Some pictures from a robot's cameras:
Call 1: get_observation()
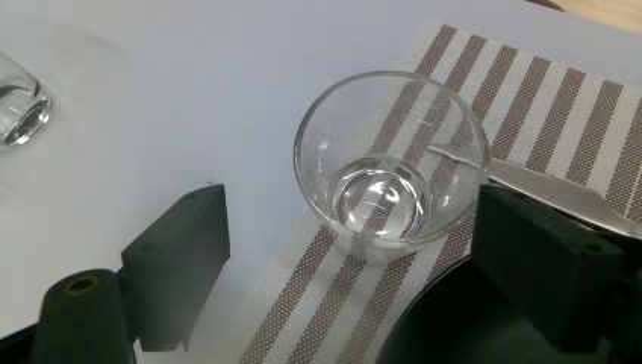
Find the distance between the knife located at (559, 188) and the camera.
That's 194 mm.
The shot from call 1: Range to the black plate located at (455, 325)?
Somewhere near 166 mm.
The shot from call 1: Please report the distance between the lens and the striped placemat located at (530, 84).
The striped placemat located at (530, 84) sits about 223 mm away.
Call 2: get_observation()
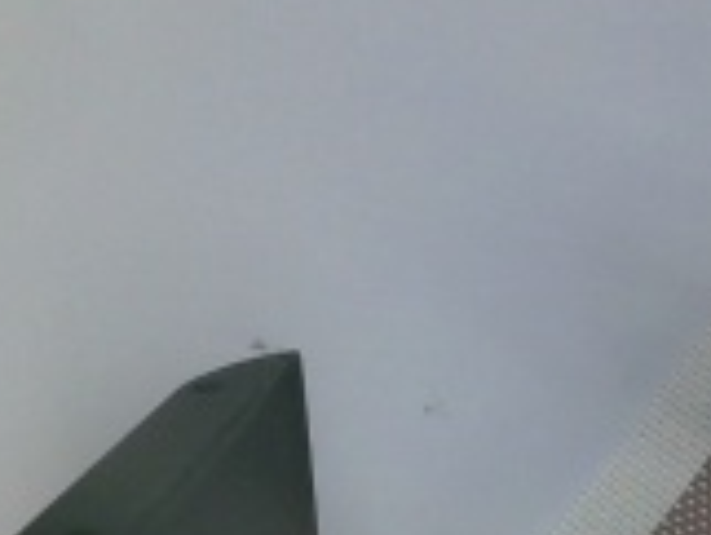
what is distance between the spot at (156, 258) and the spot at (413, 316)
About 62 mm apart.
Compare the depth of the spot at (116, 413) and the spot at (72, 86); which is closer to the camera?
The nearer one is the spot at (116, 413).
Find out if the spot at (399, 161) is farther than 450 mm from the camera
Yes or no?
no
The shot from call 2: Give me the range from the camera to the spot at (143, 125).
246 mm.
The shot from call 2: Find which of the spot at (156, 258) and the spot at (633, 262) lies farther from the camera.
That would be the spot at (156, 258).
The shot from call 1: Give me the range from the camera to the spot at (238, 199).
216 mm, roughly.
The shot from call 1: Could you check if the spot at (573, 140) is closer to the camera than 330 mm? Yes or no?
yes
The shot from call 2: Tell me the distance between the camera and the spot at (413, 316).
201 mm or so.
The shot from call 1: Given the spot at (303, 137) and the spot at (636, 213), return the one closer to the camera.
Pretty sure it's the spot at (303, 137).
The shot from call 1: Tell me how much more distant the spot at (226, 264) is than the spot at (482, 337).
I'd say 33 mm.
